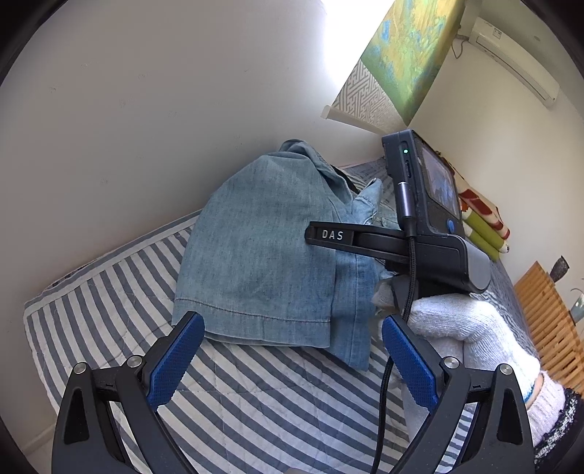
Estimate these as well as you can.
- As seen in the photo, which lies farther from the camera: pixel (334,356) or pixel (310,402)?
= pixel (334,356)
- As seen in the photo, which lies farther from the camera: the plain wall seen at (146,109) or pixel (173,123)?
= pixel (173,123)
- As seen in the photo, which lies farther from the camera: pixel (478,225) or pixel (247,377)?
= pixel (478,225)
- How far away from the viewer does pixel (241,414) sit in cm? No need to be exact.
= 17
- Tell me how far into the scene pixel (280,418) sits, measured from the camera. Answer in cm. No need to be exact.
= 18
